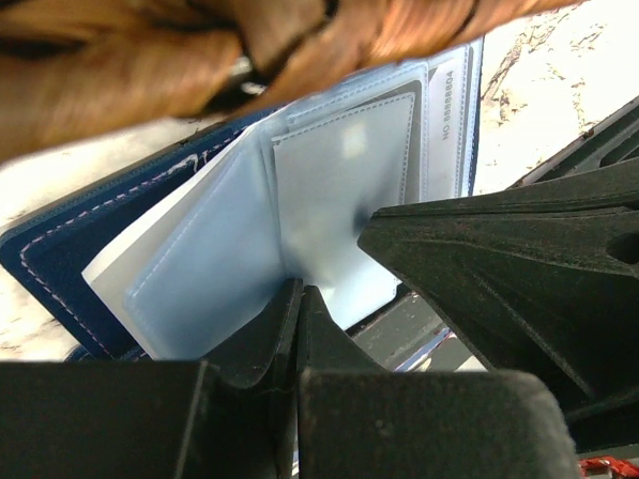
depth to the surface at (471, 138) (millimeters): 164
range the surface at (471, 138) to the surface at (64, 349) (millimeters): 155
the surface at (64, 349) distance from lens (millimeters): 110
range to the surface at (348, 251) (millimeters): 154
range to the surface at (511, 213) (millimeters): 111
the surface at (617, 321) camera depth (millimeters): 97
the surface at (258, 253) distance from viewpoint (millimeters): 128
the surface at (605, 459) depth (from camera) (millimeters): 102
